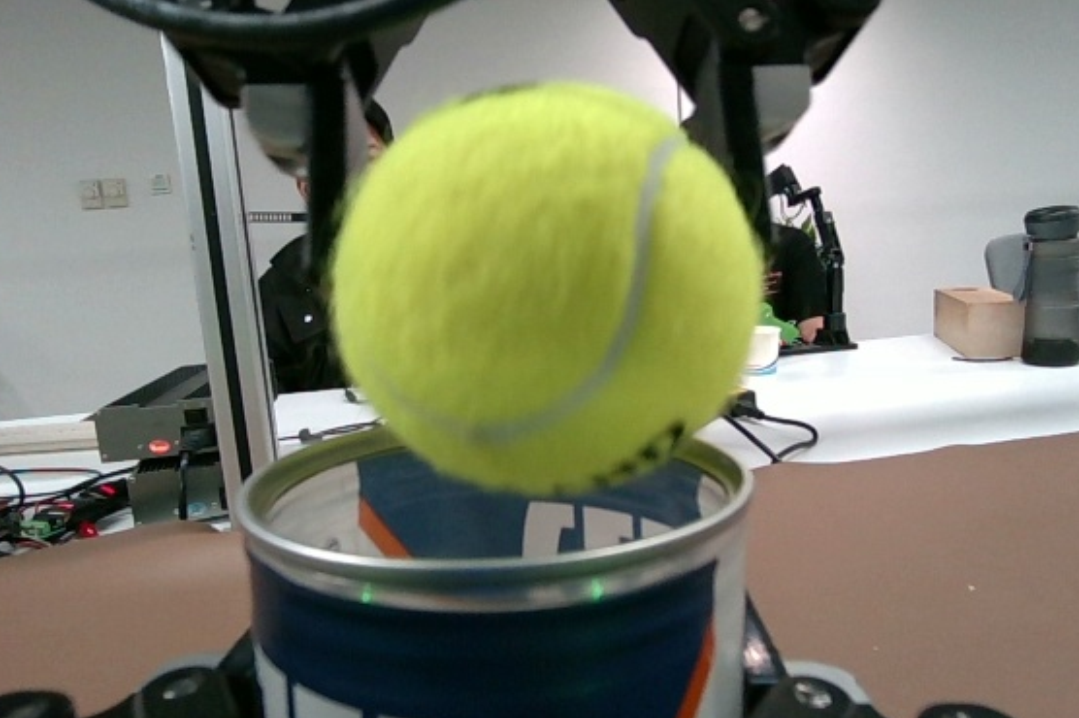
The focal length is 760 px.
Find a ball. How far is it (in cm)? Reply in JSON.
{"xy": [542, 292], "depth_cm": 8.6}
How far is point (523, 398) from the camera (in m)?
0.092
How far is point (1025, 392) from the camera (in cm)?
97.1
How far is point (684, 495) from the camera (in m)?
0.128
